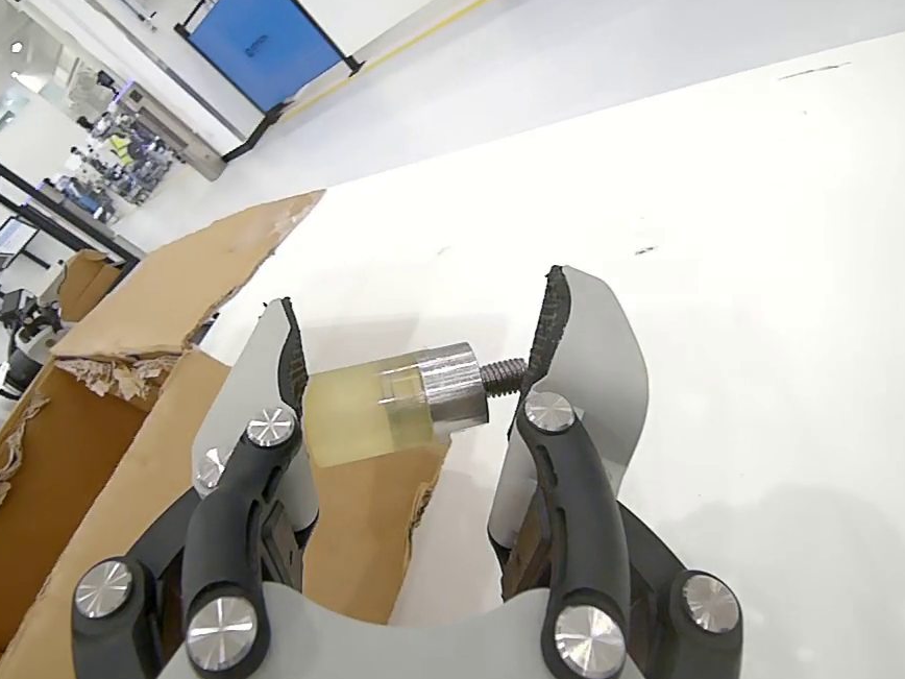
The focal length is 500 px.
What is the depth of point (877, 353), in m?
0.18
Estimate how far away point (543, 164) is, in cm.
40.8
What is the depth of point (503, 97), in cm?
202.2
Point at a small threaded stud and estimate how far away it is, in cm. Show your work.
Position in the image: (413, 399)
Edges: (405, 355), (424, 446)
Size in the image = sqrt((424 - 405)**2 + (446 - 355)**2) = 93 px
Real size ~ 2.3 cm
Depth = focal length * real size / size in the image = 500 * 2.3 / 93 = 12.4 cm
